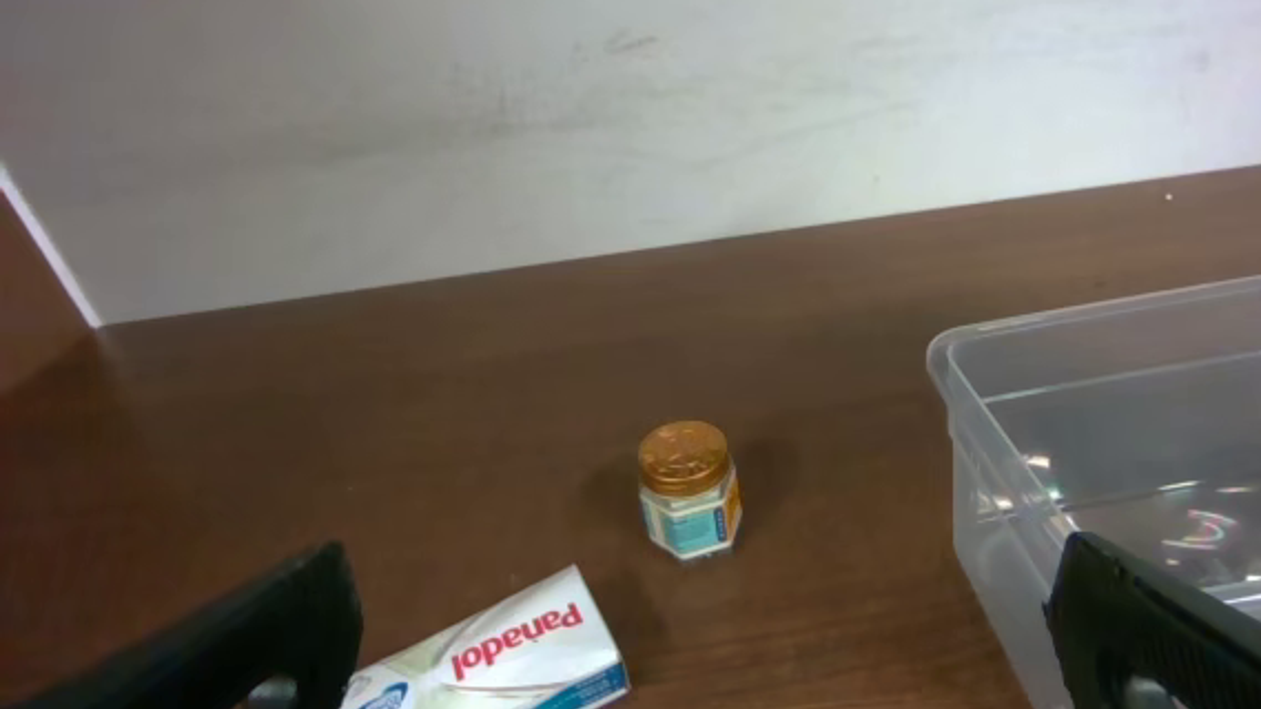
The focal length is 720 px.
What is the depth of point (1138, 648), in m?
0.08
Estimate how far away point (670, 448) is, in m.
0.31
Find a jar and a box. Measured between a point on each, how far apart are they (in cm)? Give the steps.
Jar: at (692, 508), depth: about 30.7 cm
Box: at (1184, 419), depth: about 29.5 cm
Difference across the image: about 20.7 cm
Depth difference = 30.7 - 29.5 = 1.2 cm
Straight-line distance = sqrt(difference across the image^2 + depth difference^2) = sqrt(20.7^2 + 1.2^2) = 20.7 cm
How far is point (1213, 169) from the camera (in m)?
0.63
